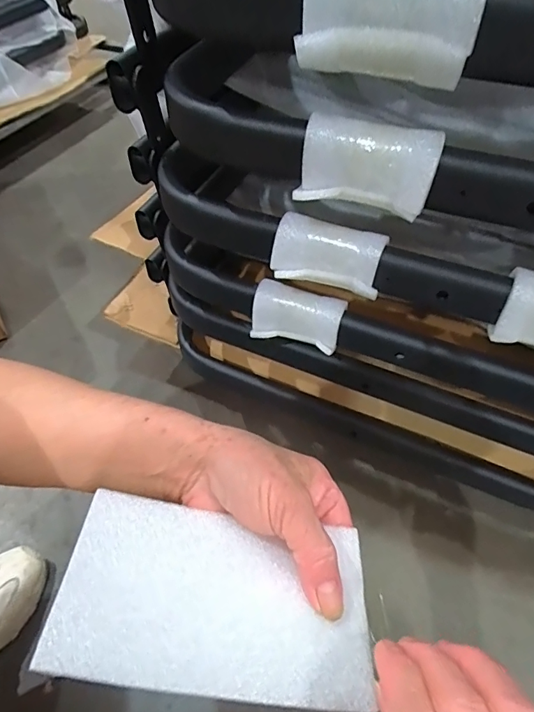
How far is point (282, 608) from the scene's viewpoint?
0.214 metres

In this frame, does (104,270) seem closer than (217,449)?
No

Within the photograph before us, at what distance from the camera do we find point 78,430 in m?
0.248

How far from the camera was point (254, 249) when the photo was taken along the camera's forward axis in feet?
1.212

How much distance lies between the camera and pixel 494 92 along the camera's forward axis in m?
0.398

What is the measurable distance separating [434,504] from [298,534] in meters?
0.472

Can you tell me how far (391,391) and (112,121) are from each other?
1.263m

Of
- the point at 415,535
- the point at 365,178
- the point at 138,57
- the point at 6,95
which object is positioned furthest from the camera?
the point at 6,95

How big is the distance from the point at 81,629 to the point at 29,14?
5.064 feet

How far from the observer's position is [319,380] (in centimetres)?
58.3

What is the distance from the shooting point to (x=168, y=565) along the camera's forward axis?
0.703ft

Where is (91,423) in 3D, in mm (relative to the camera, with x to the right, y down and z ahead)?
(-98, 37, 249)

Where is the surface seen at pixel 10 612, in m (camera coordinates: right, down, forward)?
(-0.287, 0.286, 0.512)

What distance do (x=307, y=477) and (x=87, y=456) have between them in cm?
12.3

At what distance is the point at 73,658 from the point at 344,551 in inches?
5.22

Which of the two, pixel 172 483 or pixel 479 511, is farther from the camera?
pixel 479 511

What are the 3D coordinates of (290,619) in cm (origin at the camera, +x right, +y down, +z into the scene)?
(1.1, 12.1, 21.1)

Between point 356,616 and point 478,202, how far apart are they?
0.236 m

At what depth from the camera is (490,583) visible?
0.561m

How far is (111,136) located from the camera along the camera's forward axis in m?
1.249

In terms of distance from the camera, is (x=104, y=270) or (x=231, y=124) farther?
(x=104, y=270)

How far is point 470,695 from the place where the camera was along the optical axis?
6.55 inches

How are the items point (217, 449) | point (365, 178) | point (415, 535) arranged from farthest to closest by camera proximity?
1. point (415, 535)
2. point (365, 178)
3. point (217, 449)
